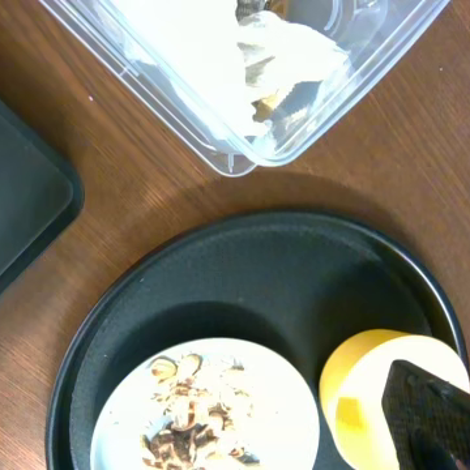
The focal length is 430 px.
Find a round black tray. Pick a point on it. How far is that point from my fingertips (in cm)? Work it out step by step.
Where the fingertips would meet: at (179, 386), depth ≈ 9.5 cm
Round black tray: at (281, 280), depth ≈ 34.7 cm
Ahead = object depth - fingertip depth = 34.7 - 9.5 = 25.2 cm
Right of the fingertips ≈ 8.1 cm
Down from the fingertips ≈ 0.2 cm
Distance = √(ahead² + right² + down²) = √(25.2² + 8.1² + 0.2²) = 26.5 cm
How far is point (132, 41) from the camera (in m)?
0.295
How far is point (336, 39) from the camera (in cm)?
32.8
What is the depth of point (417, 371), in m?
0.085
